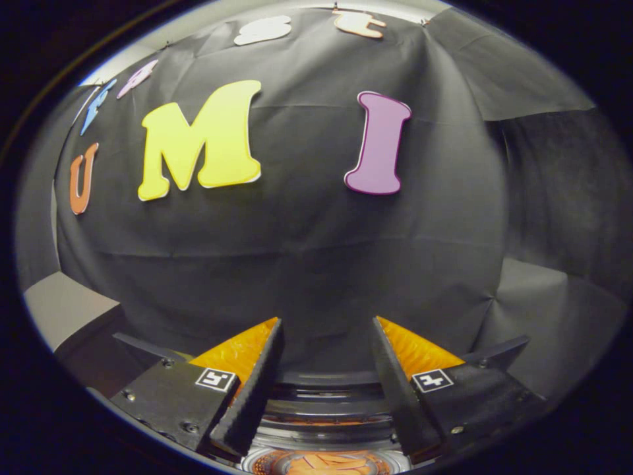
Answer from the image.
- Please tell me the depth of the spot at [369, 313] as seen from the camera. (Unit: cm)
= 59.0
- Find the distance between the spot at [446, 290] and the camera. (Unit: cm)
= 50.0
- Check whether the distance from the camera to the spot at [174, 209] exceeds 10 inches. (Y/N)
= Y
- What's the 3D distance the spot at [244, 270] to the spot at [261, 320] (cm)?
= 18.7
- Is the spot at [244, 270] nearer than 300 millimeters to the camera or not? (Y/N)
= N
